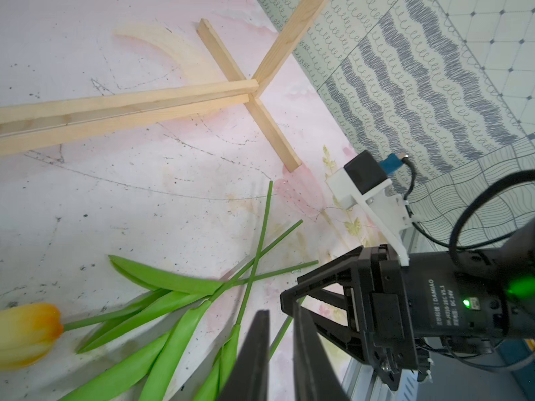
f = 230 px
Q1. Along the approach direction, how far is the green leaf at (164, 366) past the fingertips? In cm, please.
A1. Approx. 3.9 centimeters

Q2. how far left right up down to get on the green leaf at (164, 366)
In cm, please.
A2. Left 9.2 centimeters / down 10.6 centimeters

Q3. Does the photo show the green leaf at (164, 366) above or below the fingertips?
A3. Below

